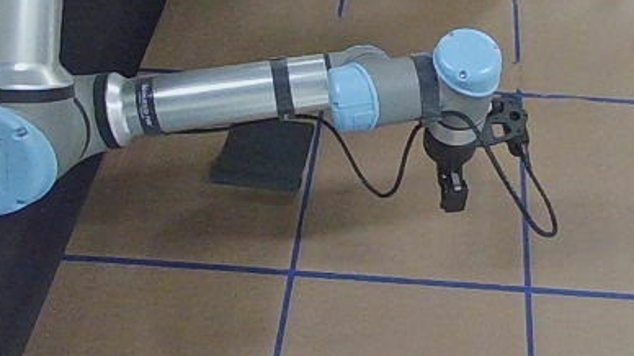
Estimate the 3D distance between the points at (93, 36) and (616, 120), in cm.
109.5
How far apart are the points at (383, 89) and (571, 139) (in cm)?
63.8
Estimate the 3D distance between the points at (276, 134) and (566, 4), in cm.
71.5
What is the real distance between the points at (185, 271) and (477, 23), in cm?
78.1
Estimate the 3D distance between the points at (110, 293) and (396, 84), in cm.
68.4
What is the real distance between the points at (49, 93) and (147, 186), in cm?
57.1
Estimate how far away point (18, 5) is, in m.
0.565
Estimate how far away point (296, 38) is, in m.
1.323
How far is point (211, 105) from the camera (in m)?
0.745
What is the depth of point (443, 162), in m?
0.809
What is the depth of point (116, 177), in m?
1.124
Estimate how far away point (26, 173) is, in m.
0.569
